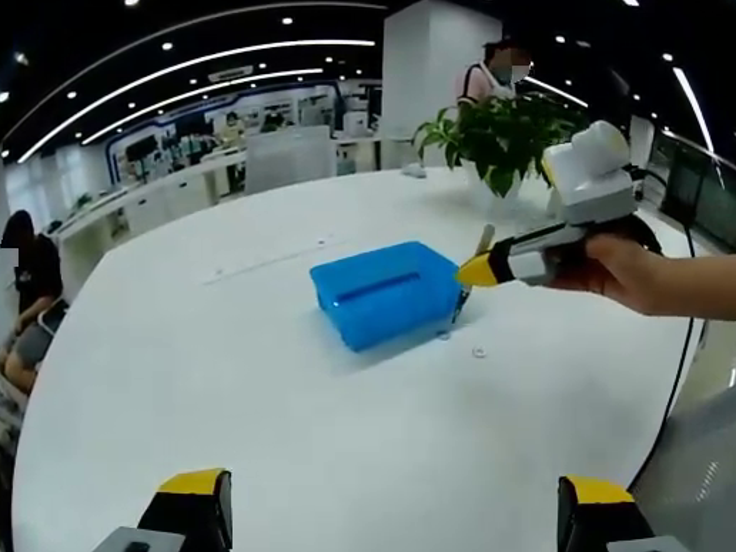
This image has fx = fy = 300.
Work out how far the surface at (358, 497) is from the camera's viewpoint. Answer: The depth is 18.8 cm.
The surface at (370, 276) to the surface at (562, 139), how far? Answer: I'd say 59.0 cm.
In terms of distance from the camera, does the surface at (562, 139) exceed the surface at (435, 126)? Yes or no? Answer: no
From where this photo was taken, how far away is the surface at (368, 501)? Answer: Somewhere near 18.5 cm.
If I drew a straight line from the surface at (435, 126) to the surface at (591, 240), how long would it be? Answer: Looks like 61.4 cm.
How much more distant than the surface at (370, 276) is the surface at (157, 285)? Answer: Just about 8.3 cm.
